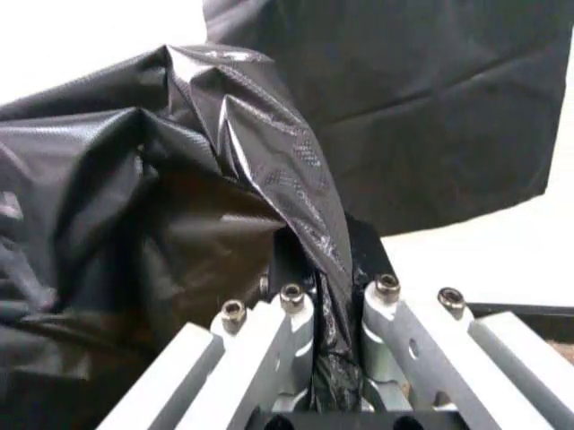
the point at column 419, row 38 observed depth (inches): 9.3
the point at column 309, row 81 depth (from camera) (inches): 10.6
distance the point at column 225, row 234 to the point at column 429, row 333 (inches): 3.7
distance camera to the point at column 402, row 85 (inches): 10.0
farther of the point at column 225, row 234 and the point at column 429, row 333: point at column 225, row 234
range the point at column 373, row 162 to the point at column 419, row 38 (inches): 3.6
